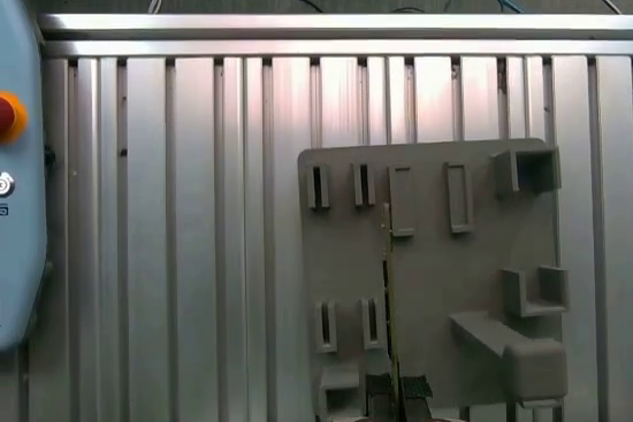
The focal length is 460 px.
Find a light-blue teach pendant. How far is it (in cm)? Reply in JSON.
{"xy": [17, 169], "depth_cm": 32.9}
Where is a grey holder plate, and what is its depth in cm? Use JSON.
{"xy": [483, 238], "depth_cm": 37.4}
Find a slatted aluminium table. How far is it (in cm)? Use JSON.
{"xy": [174, 228], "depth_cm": 37.4}
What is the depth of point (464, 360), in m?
0.37
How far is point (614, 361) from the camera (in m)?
0.38
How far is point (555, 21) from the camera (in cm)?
38.8
